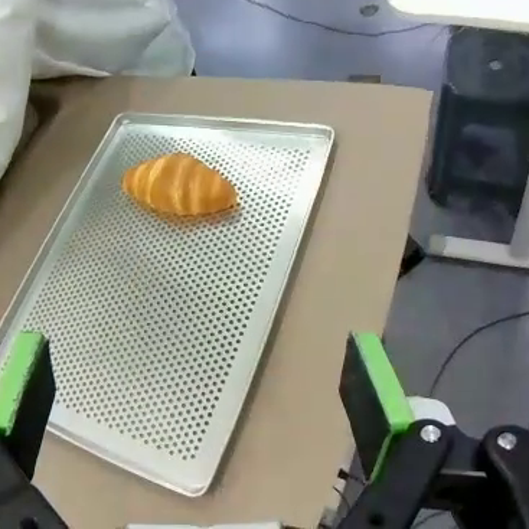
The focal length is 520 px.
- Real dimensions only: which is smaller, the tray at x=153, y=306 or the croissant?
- The croissant.
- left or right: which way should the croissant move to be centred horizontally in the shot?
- Right.
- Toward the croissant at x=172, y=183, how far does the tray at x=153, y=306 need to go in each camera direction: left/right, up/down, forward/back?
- 1.9 cm to the right, 12.7 cm up and 2.6 cm forward.
